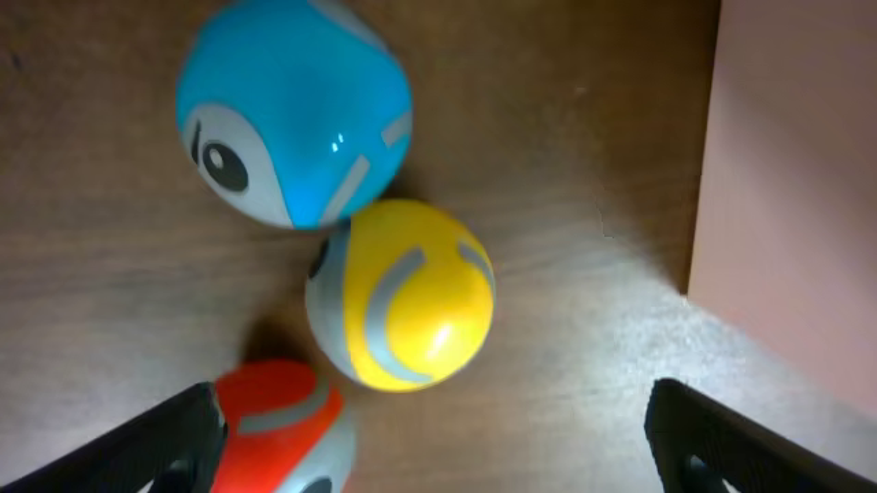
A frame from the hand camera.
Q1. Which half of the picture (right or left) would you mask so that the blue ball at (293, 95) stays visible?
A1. right

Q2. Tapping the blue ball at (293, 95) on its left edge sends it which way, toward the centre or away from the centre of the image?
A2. toward the centre

